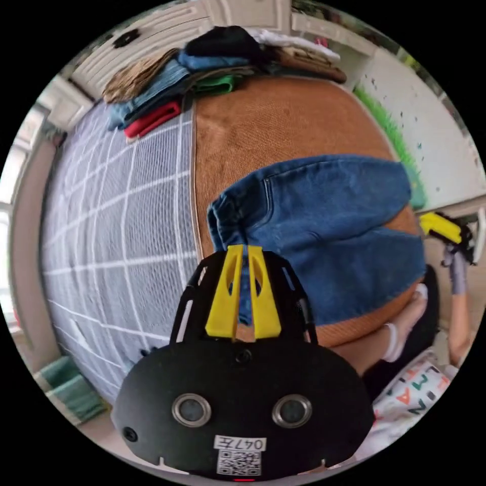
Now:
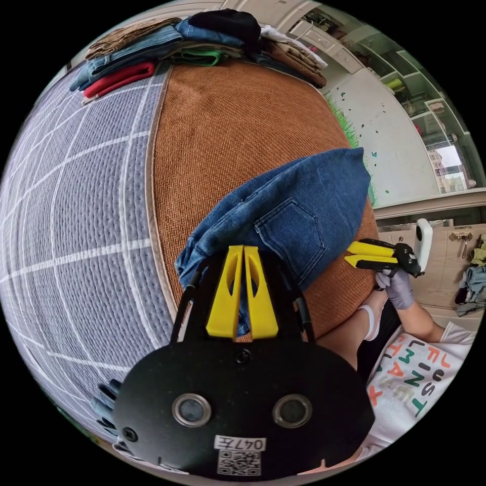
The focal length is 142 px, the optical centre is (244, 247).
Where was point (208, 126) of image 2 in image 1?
[234, 160]
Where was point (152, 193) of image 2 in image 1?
[197, 220]
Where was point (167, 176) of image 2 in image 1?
[206, 207]
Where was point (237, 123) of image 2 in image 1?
[258, 152]
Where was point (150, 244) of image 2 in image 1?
[196, 255]
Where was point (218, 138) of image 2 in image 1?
[242, 170]
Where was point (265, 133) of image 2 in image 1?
[285, 155]
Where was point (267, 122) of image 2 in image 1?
[287, 142]
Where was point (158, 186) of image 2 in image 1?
[201, 215]
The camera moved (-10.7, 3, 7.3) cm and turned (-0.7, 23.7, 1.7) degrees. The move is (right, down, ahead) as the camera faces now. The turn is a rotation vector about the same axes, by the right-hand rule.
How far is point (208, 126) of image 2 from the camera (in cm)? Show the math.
In image 1: (234, 160)
Lens distortion: too large to triangulate
Estimated depth ≈ 27.6 cm
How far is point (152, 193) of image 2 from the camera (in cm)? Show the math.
In image 1: (197, 220)
Lens distortion: too large to triangulate
Estimated depth ≈ 23.0 cm
